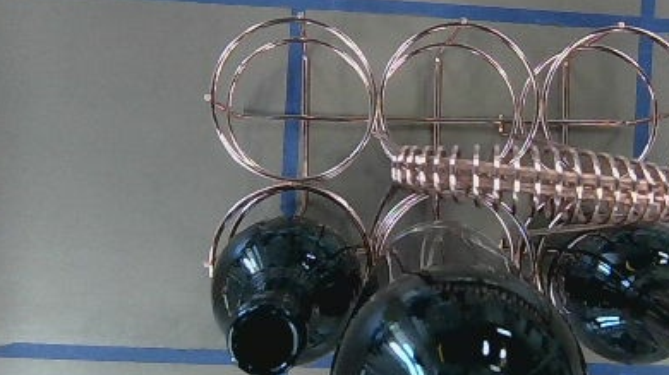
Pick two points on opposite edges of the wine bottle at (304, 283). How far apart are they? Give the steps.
Actual span ~ 7.0 cm
Opposite edges: (217, 318), (359, 262)
Span in the image = sqrt((359 - 217)**2 + (318 - 262)**2) = 153 px
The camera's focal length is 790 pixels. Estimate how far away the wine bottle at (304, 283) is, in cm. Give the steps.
Distance from the camera = focal length * actual span / span in the image = 790 * 7.0 / 153 = 36.1 cm
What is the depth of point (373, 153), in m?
0.529
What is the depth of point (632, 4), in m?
0.541
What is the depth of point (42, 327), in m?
0.517
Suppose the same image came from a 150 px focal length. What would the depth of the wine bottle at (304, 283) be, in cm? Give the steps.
Distance from the camera = focal length * actual span / span in the image = 150 * 7.0 / 153 = 6.9 cm
